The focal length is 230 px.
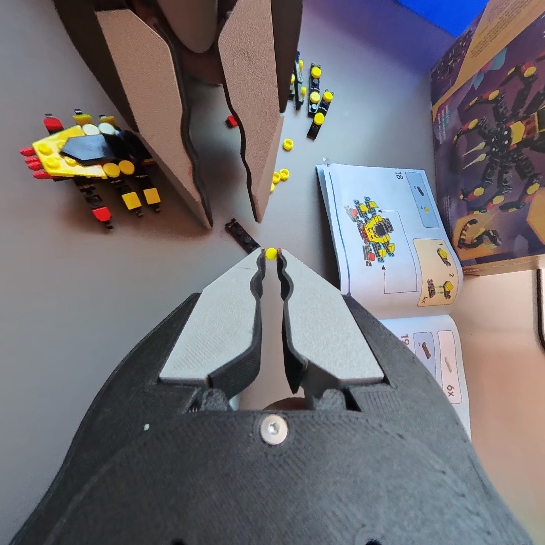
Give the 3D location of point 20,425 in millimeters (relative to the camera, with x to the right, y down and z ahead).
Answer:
(-142, 86, 128)

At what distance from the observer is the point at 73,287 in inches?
5.63

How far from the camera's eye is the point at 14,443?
127 millimetres

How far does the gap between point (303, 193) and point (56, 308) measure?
18.3cm

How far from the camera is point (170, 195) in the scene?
0.16m

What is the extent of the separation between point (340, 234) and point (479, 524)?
14.4 centimetres

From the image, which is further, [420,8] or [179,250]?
[420,8]

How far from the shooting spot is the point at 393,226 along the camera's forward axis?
0.578 feet

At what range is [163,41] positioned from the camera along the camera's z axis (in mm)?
97

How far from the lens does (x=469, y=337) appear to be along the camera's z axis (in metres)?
0.19

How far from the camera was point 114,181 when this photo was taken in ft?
0.47

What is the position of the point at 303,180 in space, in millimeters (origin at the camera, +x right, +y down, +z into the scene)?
(25, -73, 183)

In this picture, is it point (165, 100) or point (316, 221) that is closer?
point (165, 100)

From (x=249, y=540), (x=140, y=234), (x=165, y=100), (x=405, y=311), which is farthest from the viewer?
(x=405, y=311)

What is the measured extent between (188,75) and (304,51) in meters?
0.10

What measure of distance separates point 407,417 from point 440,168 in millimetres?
225

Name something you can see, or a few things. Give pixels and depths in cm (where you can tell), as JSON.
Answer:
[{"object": "small yellow round stud", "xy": [271, 254]}, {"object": "plate", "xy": [241, 236], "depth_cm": 16.4}, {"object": "open instruction booklet", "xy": [383, 236], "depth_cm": 17.1}]

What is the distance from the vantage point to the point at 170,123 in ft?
0.37
